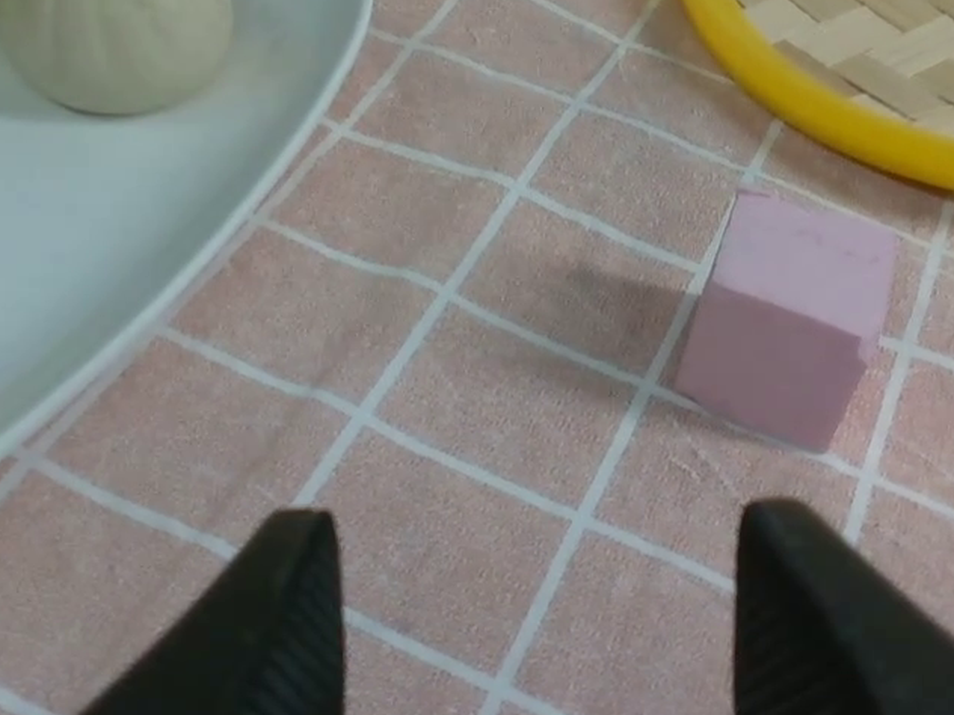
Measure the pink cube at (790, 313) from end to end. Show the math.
True size ≈ 4.8 cm
Endpoints: (752, 430), (825, 211)
Size in pixels = √((825 − 752)² + (430 − 211)²) = 231 px
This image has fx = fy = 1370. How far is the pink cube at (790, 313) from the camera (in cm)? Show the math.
Distance = focal length × true size / size in pixels = 1370 × 4.8 / 231 = 28.5 cm
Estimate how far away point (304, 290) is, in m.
0.300
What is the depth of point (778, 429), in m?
0.285
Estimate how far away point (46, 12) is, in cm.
30.2
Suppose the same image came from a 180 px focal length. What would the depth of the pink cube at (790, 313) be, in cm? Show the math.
Distance = focal length × true size / size in pixels = 180 × 4.8 / 231 = 3.7 cm
